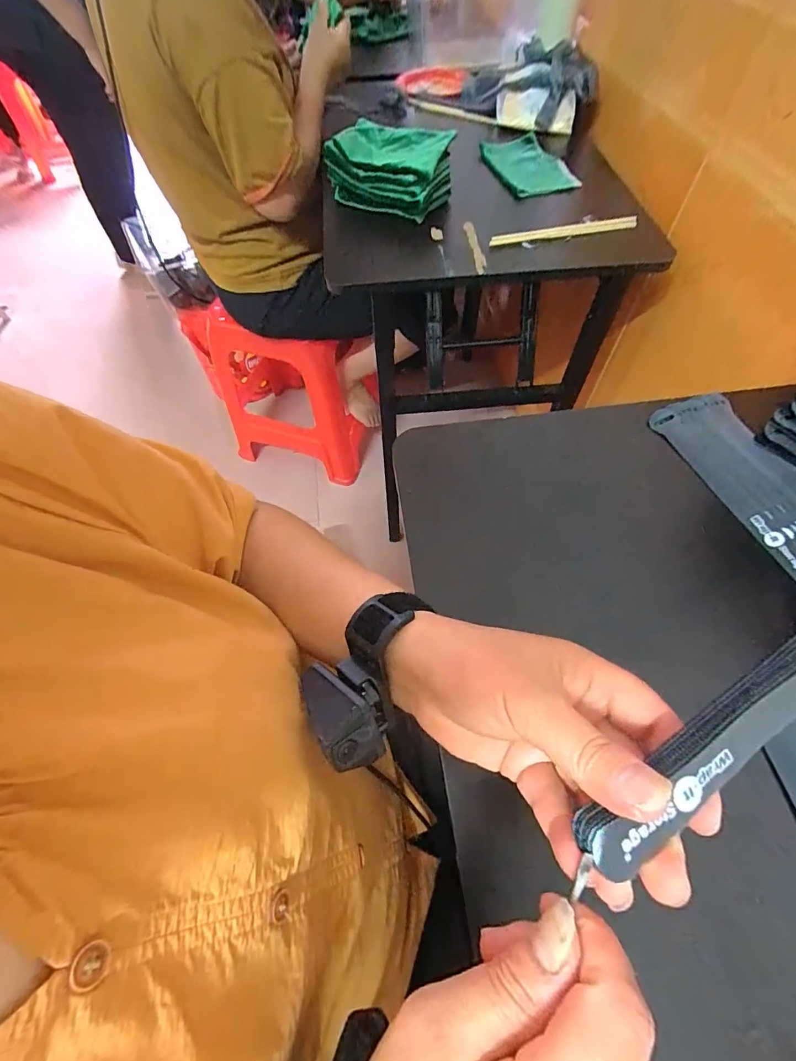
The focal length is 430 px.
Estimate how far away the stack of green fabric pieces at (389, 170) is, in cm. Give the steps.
Edges: (325, 170), (450, 170)
Actual size ≈ 19.9 cm
Size in the image = 450 - 325 = 125 px
Distance from the camera = focal length · actual size / size in the image = 430 · 19.9 / 125 = 68.5 cm
